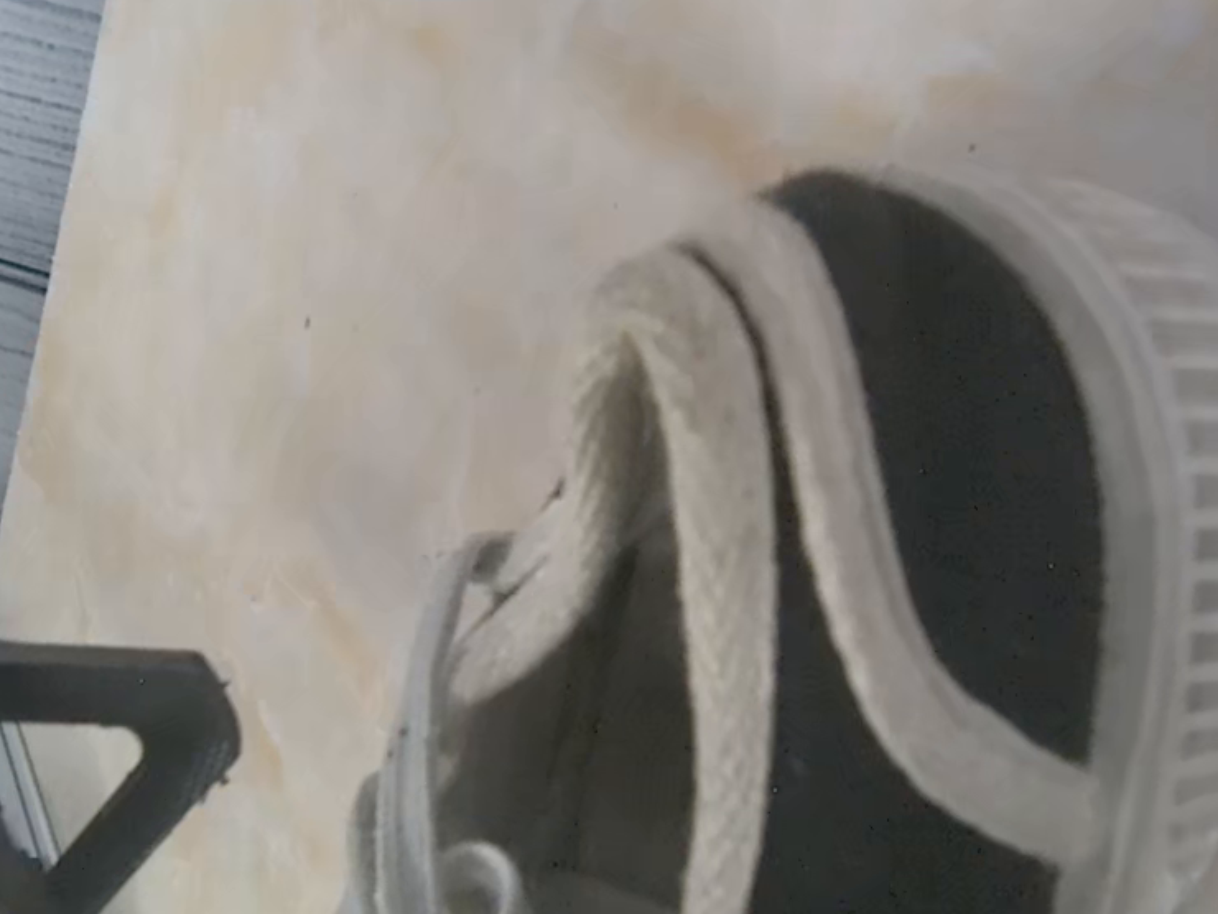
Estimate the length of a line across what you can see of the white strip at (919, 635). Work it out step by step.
Actual span ≈ 6.2 cm
Endpoints: (707, 231), (1036, 856)
Span in pixels = √((1036 − 707)² + (856 − 231)²) = 706 px
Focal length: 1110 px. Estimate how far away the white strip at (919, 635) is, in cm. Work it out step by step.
Distance from the camera = focal length × actual span / span in pixels = 1110 × 6.2 / 706 = 9.7 cm
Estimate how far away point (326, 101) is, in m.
0.284
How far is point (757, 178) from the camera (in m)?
0.178
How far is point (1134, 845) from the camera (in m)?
0.112
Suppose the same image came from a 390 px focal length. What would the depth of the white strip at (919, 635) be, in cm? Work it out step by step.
Distance from the camera = focal length × actual span / span in pixels = 390 × 6.2 / 706 = 3.4 cm
